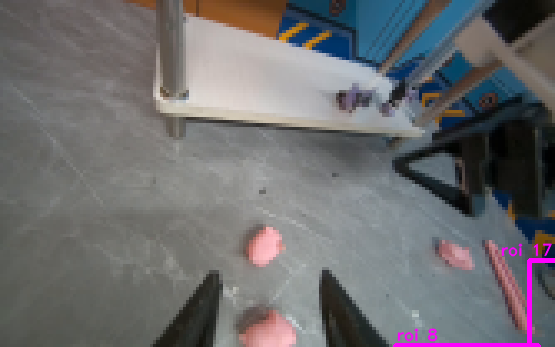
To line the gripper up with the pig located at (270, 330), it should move 0 cm to the right and 11 cm down.
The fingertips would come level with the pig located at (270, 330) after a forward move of 3 cm.
